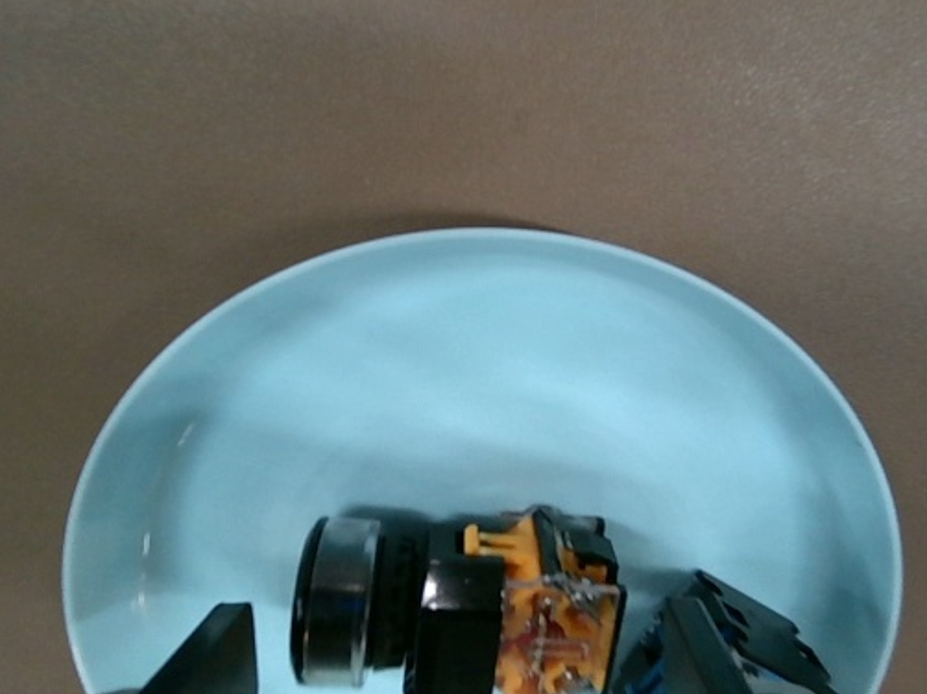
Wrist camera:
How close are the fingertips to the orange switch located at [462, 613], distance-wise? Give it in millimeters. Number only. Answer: 21
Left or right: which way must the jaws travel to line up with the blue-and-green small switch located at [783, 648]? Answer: right
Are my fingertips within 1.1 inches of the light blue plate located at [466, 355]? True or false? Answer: false
